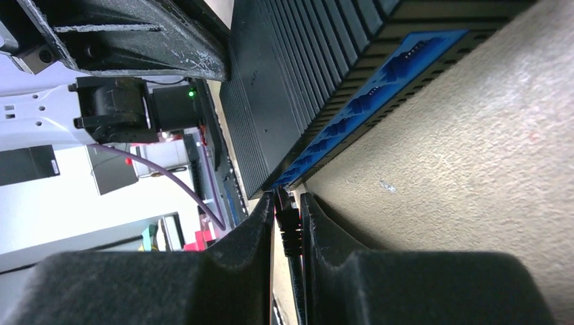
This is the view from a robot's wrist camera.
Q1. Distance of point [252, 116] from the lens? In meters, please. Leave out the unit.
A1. 0.121

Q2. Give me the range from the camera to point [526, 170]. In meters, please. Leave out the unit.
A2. 0.053

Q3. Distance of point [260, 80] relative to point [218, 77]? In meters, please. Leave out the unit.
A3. 0.049

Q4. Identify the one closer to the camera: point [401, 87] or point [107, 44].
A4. point [401, 87]

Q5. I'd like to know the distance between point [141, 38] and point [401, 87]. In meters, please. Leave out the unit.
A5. 0.127

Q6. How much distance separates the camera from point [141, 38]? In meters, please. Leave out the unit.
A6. 0.137

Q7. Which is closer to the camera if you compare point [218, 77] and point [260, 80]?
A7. point [260, 80]

